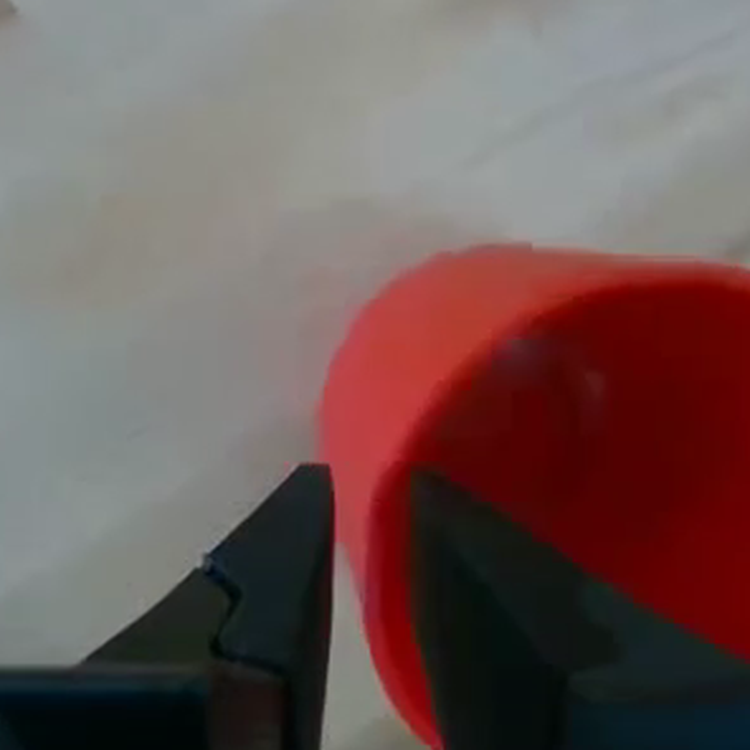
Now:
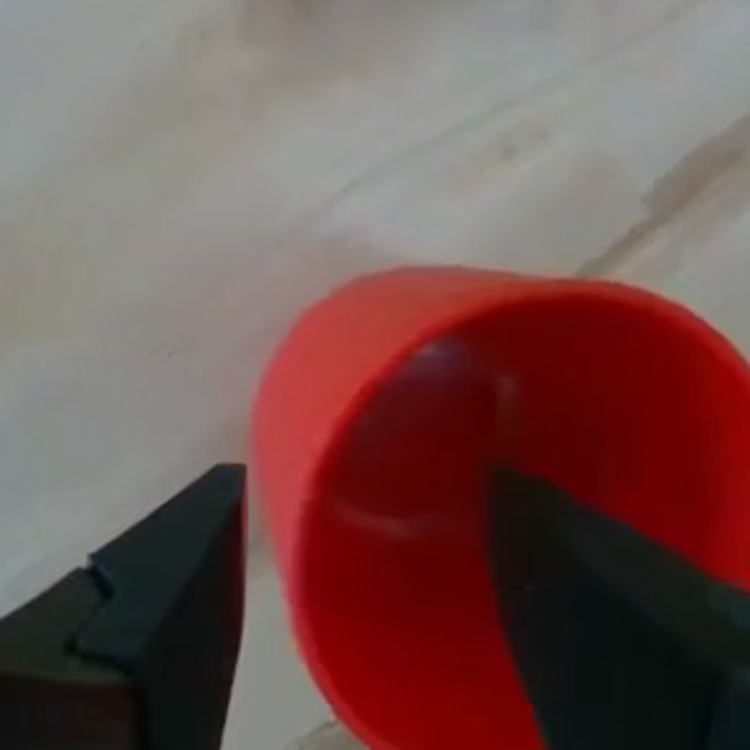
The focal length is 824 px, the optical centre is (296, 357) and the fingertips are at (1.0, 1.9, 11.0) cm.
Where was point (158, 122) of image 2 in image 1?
[309, 55]
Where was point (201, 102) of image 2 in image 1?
[351, 37]
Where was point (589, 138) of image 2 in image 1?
out of view
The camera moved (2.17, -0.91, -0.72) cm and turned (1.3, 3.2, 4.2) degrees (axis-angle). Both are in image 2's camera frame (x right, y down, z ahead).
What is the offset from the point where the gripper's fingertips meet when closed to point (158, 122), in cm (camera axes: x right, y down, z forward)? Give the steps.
Match in image 1: (309, 55)
Lens distortion: small
With the camera's turn undone = (309, 55) rotated by (-1.3, -3.2, -4.2) degrees = (242, 77)
Parallax in x = 242 − 158 = 84 px
Pixels from centre = 242 − 296 = -54 px
Depth = (focal length × move right − pixels from centre × move ahead) / parallax = (824 × 2.17 − (-54) × (-0.72)) / 84 = (1788.08 − 38.88) / 84 = 1749.2 / 84 = 20.8 cm
Right of the camera = (x − centre x) × depth / focal length = (158 − 296) × 20.8 / 824 = -3.5 cm
Down from the camera = (y − centre y) × depth / focal length = (122 − 357) × 20.8 / 824 = -5.9 cm
Offset = (right, down, depth) − fingertips = (-3.5, -5.9, 20.8) − (1.0, 1.9, 11.0) = (-4.5, -7.8, 9.8) cm
Would closing now pinch that exact spot? no
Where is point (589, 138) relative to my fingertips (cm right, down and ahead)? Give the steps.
Match in image 1: out of view, so can't triangulate
Depth by eye ≈ 21.7 cm
Right of the camera = (x − centre x) × depth / focal length = (589 − 296) × 21.7 / 824 = 7.7 cm
Down from the camera = (y − centre y) × depth / focal length = (138 − 357) × 21.7 / 824 = -5.8 cm
Offset = (right, down, depth) − fingertips = (7.7, -5.8, 21.7) − (1.0, 1.9, 11.0) = (6.7, -7.7, 10.7) cm
Would closing now pinch that exact spot? no
